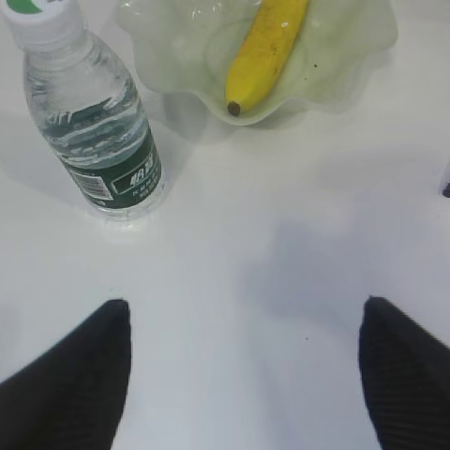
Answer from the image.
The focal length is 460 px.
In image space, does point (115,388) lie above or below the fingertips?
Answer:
Below.
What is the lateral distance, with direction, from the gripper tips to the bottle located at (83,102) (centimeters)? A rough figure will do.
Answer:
8 cm left.
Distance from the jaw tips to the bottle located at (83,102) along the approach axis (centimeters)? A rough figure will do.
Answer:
14 cm.
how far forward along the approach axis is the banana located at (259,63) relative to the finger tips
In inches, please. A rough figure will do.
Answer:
11 in.
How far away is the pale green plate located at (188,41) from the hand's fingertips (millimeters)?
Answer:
351 mm.
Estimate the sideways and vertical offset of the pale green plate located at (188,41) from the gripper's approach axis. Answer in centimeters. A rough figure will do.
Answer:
5 cm left, then 6 cm up.
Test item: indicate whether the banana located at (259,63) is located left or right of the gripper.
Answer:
Right.
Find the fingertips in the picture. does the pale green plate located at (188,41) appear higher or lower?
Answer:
Higher.
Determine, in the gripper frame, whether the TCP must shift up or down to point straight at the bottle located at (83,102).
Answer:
Up.
